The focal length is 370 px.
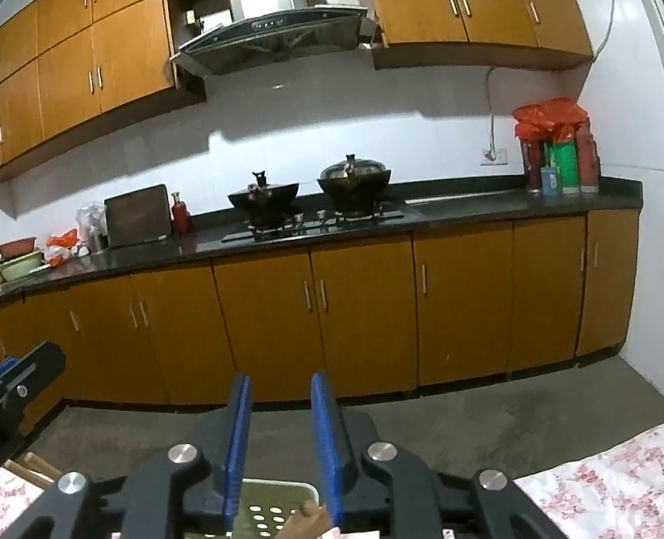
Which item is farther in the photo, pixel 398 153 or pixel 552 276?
pixel 398 153

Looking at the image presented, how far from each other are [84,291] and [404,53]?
72.36 inches

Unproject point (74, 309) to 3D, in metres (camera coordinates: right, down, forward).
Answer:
(-1.217, 0.174, 1.427)

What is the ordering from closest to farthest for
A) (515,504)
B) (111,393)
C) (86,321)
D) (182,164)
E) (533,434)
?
(515,504), (533,434), (86,321), (111,393), (182,164)

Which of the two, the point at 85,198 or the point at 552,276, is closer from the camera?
the point at 552,276

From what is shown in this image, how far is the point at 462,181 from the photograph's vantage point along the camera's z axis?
5.918ft

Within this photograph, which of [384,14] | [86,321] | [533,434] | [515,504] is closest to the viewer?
[515,504]

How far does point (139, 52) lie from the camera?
130.8 centimetres

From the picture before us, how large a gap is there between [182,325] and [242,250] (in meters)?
0.429

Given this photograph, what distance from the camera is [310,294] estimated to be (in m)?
1.387

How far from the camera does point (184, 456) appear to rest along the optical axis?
7.0 cm

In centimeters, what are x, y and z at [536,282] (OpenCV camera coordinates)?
(85.1, 3.8, 135.5)

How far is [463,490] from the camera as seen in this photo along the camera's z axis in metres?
0.072

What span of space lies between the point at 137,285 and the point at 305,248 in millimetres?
729

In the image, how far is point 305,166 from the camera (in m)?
1.818

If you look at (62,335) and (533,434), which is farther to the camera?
(62,335)

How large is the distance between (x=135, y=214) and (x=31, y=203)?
0.960 metres

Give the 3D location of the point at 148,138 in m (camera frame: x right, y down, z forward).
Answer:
(-0.999, -0.762, 1.784)

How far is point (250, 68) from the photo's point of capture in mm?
1693

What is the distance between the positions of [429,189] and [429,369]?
2.955 feet

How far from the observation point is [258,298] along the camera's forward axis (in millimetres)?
1393

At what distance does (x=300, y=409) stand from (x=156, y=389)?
2.297 feet

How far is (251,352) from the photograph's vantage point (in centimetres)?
145.9
